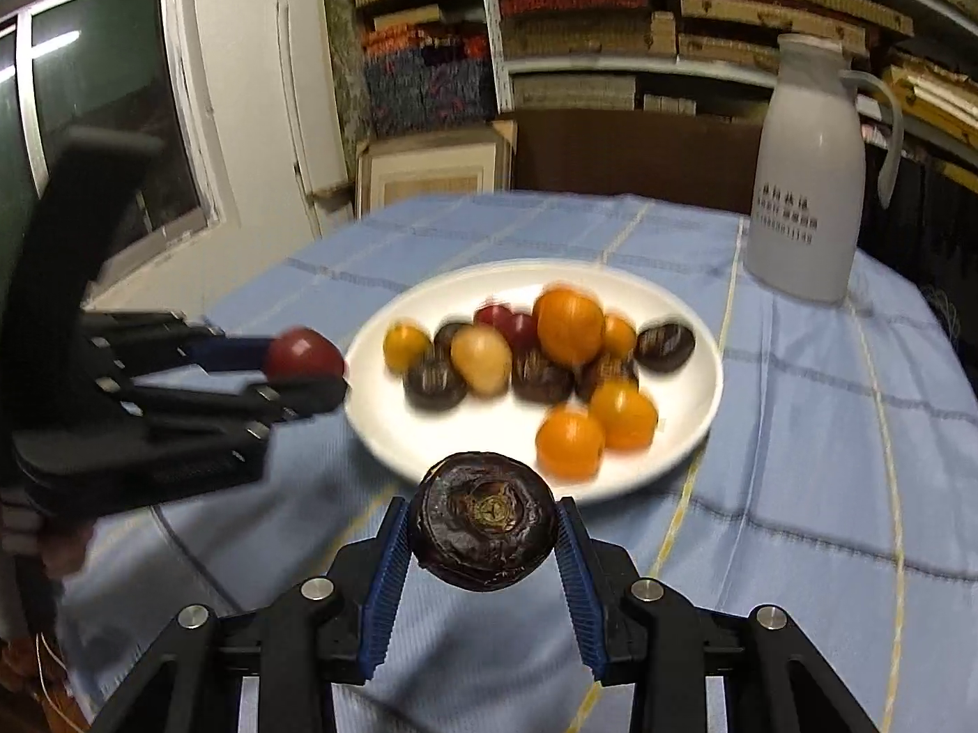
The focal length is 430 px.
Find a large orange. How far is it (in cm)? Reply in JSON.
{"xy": [569, 316], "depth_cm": 25.0}
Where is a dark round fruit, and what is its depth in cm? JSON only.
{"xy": [483, 524], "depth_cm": 11.1}
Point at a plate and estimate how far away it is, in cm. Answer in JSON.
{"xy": [410, 440], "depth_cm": 26.6}
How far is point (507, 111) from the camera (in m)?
1.13
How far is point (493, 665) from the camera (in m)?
0.16
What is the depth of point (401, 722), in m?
0.14
